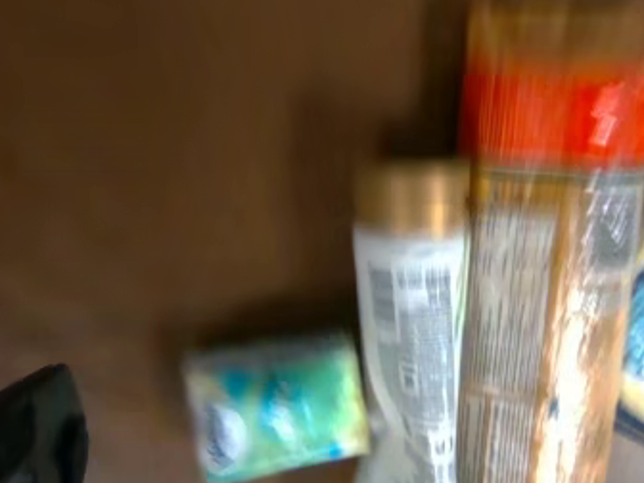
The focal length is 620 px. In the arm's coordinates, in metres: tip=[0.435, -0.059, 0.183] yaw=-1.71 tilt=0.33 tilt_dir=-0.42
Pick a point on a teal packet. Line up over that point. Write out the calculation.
Teal packet: pixel (273, 391)
Spot straight below the gripper: (350, 203)
Gap right in the image ≈ -0.034 m
Gap up in the image ≈ -0.084 m
Image right, in the arm's axes = (cos(yaw), sin(yaw)) = (cos(-1.71), sin(-1.71)) = (-0.139, -0.990)
Image up, in the arm's axes = (-sin(yaw), cos(yaw)) = (0.990, -0.139)
Move = gap right × image right + gap up × image up = -0.034 × (-0.139, -0.990) + (-0.084) × (0.990, -0.139) = (-0.078, 0.045) m
Goal = tip + move = (0.435, -0.059) + (-0.078, 0.045) = (0.357, -0.014) m
Distance to move = √((-0.078)² + 0.045²) = 0.090 m
Already lined up (within 0.02 m)? 0.090 ≥ 0.02, so no
